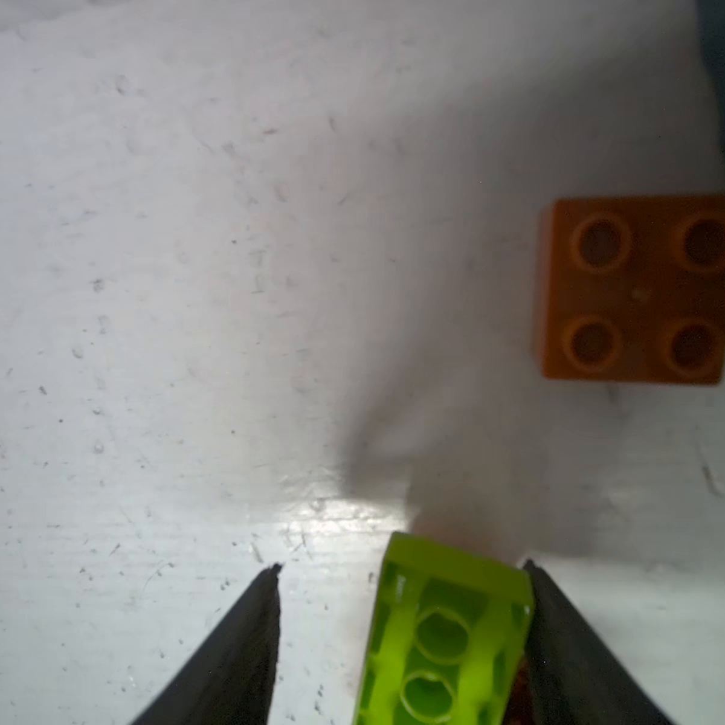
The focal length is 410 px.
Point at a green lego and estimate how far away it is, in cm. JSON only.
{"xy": [455, 602], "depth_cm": 8.5}
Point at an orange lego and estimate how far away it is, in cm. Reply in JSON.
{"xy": [636, 258], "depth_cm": 7.1}
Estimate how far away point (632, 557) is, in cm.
10.2
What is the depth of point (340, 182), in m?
0.098
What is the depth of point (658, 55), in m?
0.081
